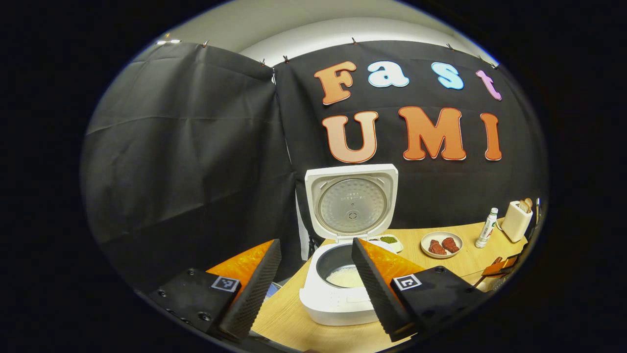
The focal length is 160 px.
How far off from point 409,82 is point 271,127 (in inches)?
36.17

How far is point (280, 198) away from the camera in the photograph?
1.008 meters

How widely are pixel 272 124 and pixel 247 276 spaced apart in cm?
106.1

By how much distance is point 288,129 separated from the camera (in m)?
1.095

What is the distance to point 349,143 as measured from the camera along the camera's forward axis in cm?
87.4

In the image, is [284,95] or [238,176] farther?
[284,95]

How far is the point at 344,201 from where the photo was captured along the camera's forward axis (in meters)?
0.418

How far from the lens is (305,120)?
1035 mm

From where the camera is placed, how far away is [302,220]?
1.193 meters

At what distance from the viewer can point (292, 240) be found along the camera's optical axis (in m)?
1.102

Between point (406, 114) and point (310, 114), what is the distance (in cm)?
63.4

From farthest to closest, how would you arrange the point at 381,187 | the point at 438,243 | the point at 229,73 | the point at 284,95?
the point at 284,95 > the point at 229,73 > the point at 438,243 > the point at 381,187

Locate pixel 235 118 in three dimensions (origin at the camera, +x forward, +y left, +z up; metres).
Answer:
(0.710, 0.409, 0.364)

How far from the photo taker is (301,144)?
1.078 meters

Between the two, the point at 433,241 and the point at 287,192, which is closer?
the point at 433,241

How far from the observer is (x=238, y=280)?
65 millimetres

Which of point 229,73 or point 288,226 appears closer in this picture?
point 229,73

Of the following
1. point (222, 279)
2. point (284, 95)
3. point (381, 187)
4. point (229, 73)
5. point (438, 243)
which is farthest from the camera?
point (284, 95)

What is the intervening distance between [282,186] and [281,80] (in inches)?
38.96

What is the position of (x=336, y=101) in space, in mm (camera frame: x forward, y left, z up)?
(865, -149, 544)

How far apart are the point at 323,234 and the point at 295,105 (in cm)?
101.5

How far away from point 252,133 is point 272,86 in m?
0.588

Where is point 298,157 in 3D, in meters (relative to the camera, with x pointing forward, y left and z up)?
(1.108, 0.103, 0.169)
